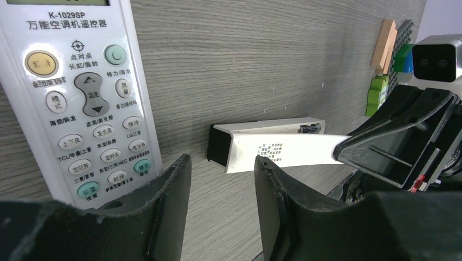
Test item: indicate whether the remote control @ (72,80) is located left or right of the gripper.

left

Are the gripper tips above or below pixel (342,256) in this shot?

above

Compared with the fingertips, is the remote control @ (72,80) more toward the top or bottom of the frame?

top

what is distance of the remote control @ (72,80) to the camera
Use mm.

88mm

